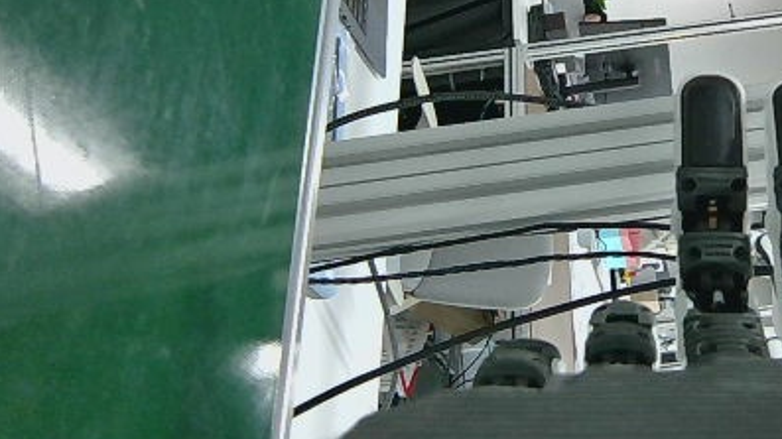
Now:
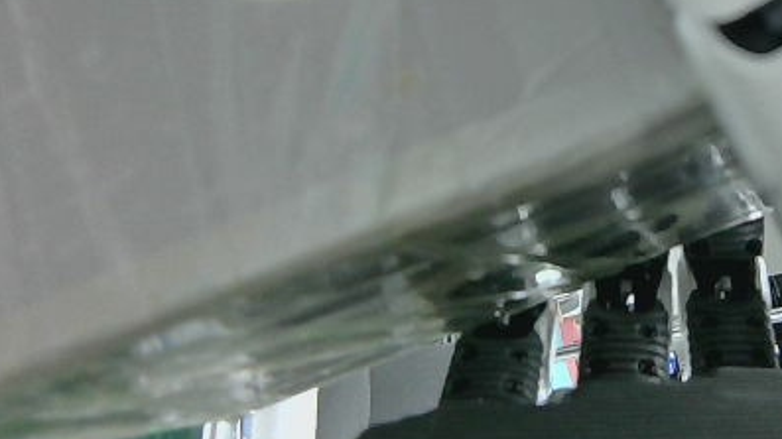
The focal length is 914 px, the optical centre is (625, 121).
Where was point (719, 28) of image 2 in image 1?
moved
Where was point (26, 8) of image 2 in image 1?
out of view
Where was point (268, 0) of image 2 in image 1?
out of view
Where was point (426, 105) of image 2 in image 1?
out of view
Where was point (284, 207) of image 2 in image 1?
out of view
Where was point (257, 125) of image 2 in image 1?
out of view
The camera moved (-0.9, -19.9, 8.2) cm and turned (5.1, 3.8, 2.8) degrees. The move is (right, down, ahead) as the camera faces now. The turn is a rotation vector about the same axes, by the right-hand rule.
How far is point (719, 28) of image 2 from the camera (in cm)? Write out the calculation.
Same point in image 1: it moved, so can't triangulate
Depth by eye ≈ 8.7 cm
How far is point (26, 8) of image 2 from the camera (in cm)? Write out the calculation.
Same point in image 1: out of view, so can't triangulate
Depth by eye ≈ 13.0 cm
